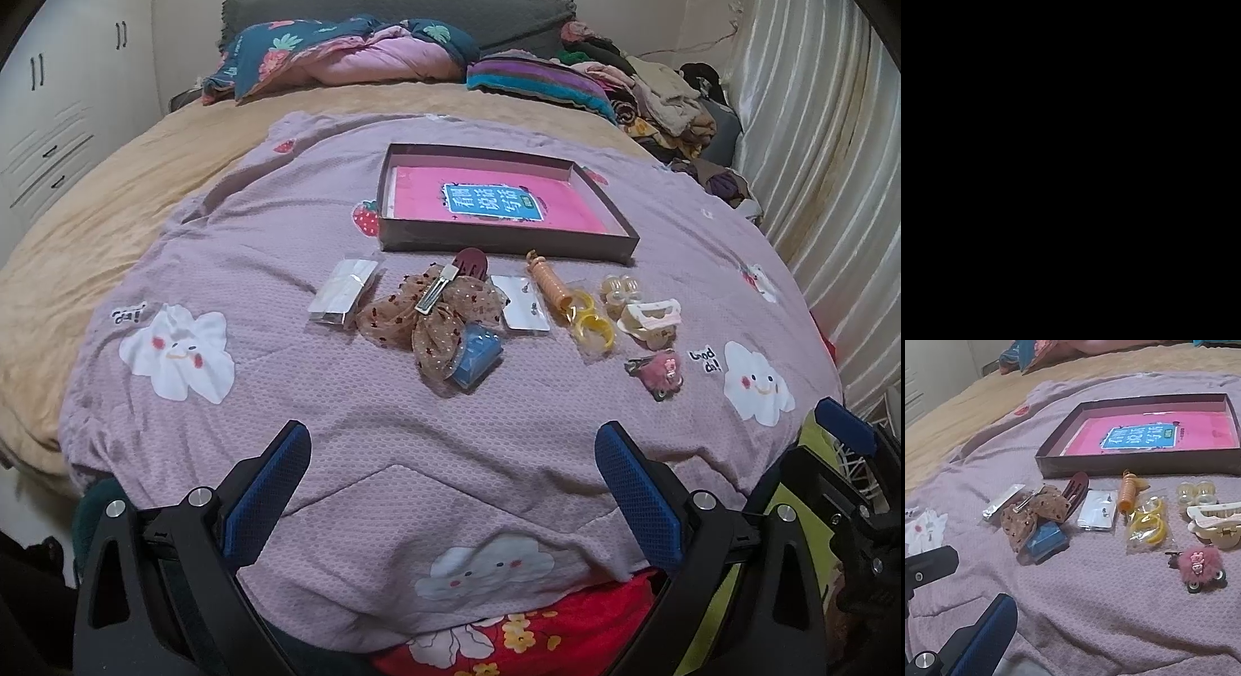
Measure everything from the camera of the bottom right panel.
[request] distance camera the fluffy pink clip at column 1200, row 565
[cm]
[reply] The camera is 23.0 cm from the fluffy pink clip at column 1200, row 565.
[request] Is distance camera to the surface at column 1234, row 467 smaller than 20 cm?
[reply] Nope
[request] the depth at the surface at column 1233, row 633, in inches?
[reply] Maybe 7.7 in.
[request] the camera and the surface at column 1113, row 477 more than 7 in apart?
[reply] Yep
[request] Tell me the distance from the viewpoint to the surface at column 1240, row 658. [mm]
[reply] Its depth is about 183 mm.
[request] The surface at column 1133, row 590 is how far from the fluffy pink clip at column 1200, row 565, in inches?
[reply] Best guess: 2.5 in.
